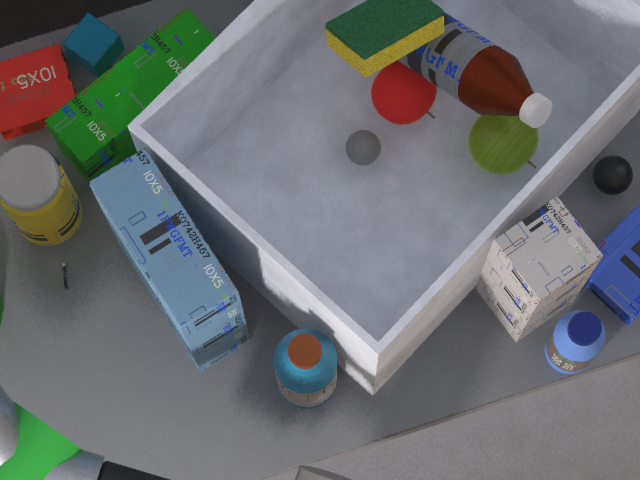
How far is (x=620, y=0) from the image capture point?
1510 millimetres

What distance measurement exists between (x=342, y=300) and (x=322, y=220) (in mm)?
84

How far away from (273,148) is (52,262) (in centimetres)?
24.9

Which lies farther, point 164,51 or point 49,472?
point 164,51

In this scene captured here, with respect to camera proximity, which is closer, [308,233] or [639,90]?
[639,90]

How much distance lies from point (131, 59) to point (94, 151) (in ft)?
0.32

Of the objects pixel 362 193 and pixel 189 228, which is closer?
pixel 189 228

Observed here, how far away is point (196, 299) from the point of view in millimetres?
1428

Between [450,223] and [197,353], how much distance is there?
0.30m

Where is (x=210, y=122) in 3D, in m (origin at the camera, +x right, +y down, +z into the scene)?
(-0.107, -0.115, 1.627)

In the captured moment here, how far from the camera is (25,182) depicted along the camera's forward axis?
5.049 ft

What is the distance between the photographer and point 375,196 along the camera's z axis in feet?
5.49

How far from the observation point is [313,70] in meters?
1.71

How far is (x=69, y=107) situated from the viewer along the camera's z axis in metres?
1.60

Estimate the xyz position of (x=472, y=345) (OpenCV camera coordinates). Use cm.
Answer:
(15.0, 10.4, 163.8)

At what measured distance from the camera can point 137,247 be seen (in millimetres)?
1440

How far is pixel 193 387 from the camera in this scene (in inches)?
64.15
